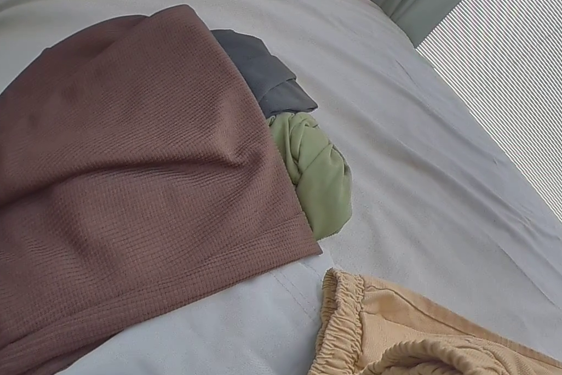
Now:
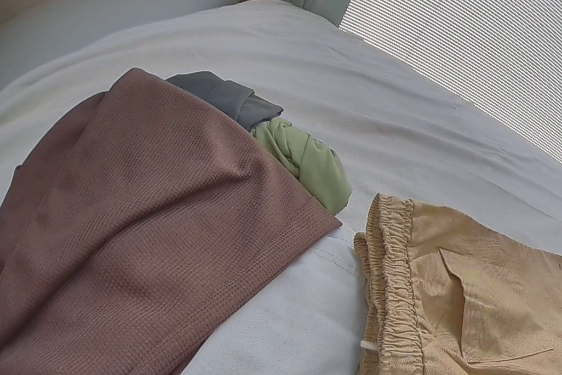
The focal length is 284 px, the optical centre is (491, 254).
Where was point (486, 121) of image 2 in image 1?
[521, 186]
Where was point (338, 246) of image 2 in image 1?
[306, 278]
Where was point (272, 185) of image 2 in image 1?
[261, 185]
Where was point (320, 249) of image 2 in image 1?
[283, 275]
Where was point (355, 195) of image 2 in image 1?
[353, 223]
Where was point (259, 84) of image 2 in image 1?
[309, 72]
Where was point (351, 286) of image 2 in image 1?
[300, 329]
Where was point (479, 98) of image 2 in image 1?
[522, 162]
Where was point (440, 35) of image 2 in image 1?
[505, 91]
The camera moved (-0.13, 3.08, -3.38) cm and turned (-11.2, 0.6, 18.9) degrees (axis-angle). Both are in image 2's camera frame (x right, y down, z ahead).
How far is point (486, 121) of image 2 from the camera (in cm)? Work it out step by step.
Match in image 1: (521, 186)
Lens distortion: too large to triangulate
Depth ≈ 96.9 cm
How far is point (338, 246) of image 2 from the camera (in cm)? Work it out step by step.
Match in image 1: (306, 278)
Lens distortion: too large to triangulate
Depth ≈ 21.5 cm
